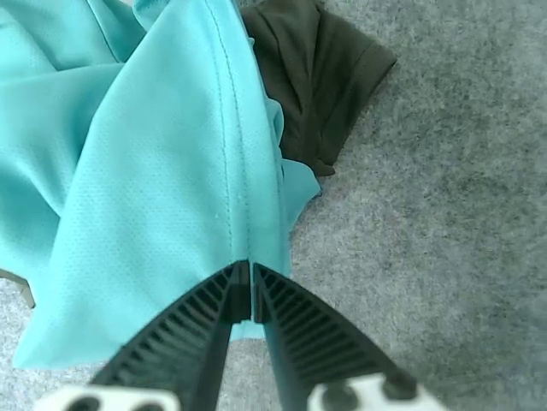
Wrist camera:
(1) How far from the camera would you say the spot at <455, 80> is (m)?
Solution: 0.234
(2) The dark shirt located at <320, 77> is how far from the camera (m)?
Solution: 0.234
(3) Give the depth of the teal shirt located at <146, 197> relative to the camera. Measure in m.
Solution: 0.126
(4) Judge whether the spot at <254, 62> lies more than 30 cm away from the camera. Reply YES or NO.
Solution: NO
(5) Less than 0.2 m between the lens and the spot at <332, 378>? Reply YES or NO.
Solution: YES
